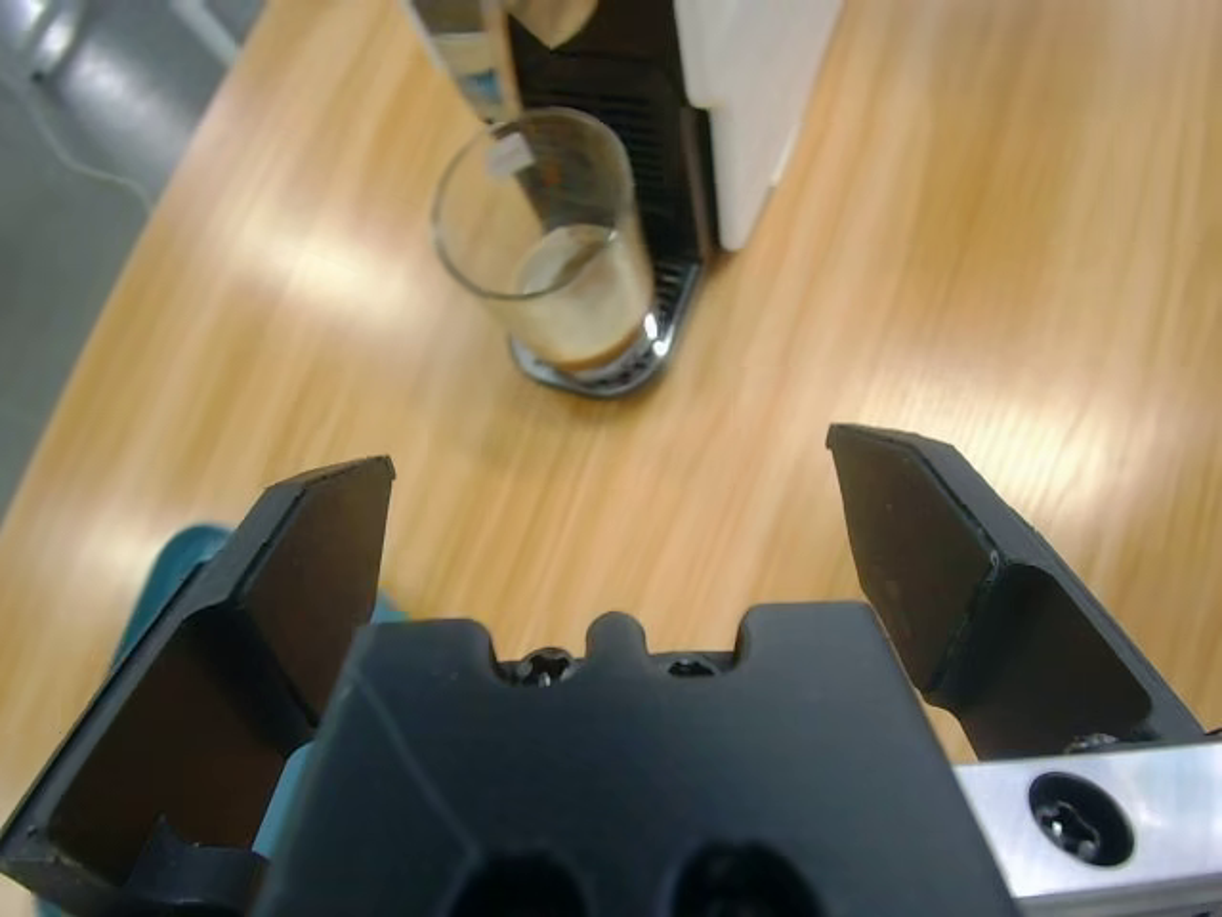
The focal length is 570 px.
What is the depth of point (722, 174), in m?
0.23
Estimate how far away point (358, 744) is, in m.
0.05
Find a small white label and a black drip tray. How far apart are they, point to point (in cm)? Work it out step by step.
Small white label: pixel (510, 153), depth ≈ 20.6 cm
Black drip tray: pixel (676, 276), depth ≈ 26.6 cm
Difference across the image ≈ 7.0 cm
Depth difference = 26.6 − 20.6 = 6.0 cm
Straight-line distance = √(difference across the image² + depth difference²) = √(7.0² + 6.0²) = 9.2 cm
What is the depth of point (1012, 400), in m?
0.24
